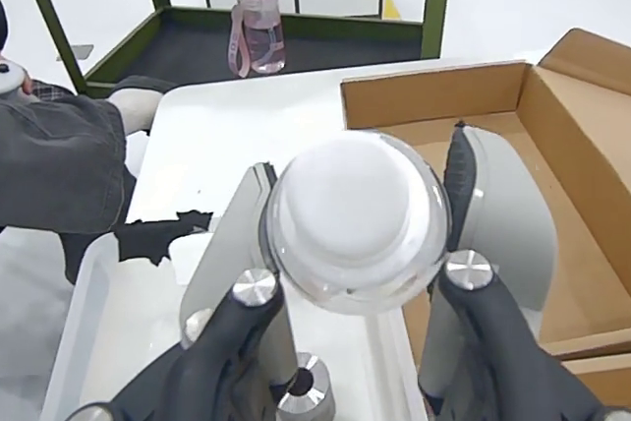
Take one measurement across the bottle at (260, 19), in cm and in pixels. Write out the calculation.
Real size ≈ 9.5 cm
Edges: (232, 19), (280, 19)
Size in pixels = 280 - 232 = 48 px
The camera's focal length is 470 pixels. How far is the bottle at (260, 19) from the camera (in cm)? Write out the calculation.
Distance from the camera = focal length × real size / size in pixels = 470 × 9.5 / 48 = 93.0 cm
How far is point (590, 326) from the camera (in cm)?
36.1
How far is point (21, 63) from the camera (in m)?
1.743
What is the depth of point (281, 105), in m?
0.590
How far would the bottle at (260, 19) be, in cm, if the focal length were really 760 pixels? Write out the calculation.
Distance from the camera = focal length × real size / size in pixels = 760 × 9.5 / 48 = 150.4 cm
